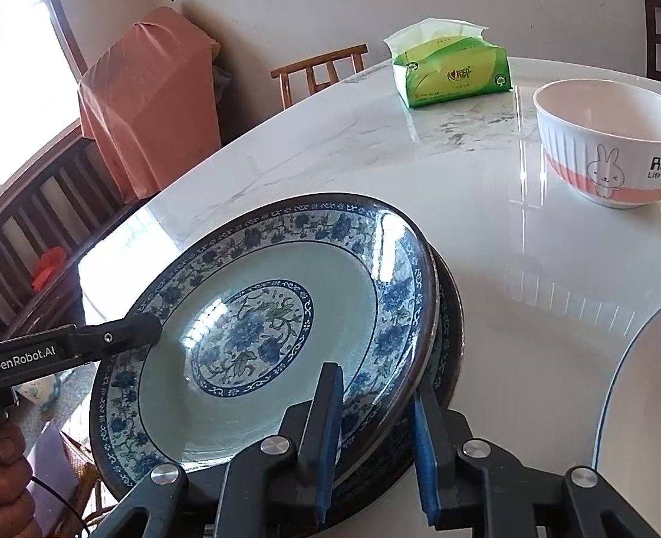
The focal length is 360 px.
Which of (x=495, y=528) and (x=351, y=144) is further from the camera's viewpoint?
(x=351, y=144)

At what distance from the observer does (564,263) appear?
167mm

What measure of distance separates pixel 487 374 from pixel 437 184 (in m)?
0.164

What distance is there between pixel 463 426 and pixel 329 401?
1.48 inches

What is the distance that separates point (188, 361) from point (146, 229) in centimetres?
28.7

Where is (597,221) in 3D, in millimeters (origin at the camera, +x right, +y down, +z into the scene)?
(163, -32, 179)

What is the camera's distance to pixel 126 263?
1.204ft

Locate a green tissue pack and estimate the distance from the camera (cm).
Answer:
[448,70], 35.8 cm

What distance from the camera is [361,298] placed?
170mm

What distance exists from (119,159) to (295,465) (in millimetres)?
2507

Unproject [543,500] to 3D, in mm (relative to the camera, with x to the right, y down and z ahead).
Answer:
(43, 49, 55)

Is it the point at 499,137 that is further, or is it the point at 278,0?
the point at 278,0

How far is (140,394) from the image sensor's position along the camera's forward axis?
17.5cm

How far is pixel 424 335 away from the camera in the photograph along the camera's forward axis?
0.119 m

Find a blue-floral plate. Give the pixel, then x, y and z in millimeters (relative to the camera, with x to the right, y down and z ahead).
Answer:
(279,333), at (-26, 33, 182)

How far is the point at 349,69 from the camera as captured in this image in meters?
1.352

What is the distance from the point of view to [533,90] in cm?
35.6

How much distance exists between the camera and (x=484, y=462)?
66 mm

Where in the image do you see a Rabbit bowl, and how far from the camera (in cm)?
[615,143], 13.8 cm

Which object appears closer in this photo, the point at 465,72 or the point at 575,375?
the point at 575,375
